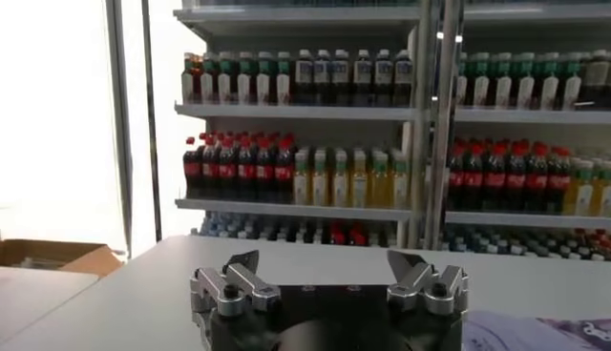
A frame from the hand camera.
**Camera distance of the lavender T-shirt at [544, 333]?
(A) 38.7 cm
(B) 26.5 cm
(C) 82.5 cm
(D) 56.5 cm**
(A)

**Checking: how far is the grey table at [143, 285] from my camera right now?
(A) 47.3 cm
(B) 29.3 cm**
(A)

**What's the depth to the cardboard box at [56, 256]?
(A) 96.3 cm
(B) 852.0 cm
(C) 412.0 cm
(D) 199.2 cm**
(D)

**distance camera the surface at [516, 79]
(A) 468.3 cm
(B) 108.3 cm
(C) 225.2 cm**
(B)

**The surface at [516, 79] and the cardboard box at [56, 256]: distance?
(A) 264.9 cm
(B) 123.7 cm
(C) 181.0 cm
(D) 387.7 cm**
(A)

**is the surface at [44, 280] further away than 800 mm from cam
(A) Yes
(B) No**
(B)

